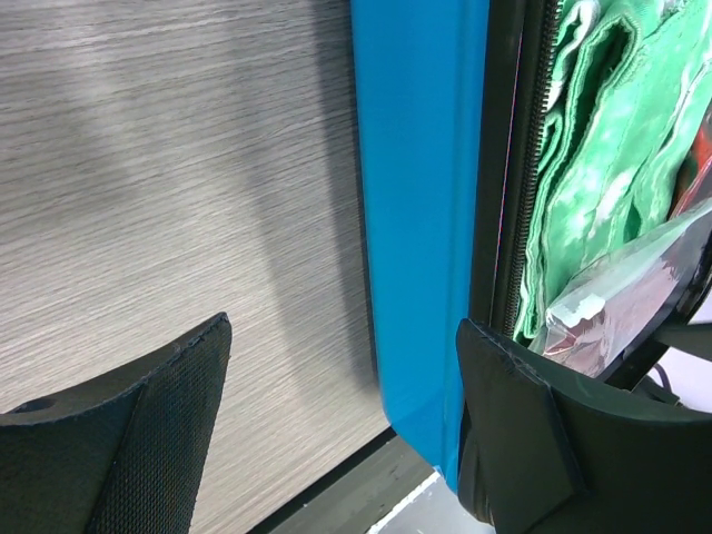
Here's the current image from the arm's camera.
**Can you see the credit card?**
no

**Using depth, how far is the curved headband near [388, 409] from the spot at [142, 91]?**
curved headband not visible

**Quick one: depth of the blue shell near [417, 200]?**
0.203 meters

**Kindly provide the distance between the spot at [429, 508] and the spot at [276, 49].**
0.526 meters

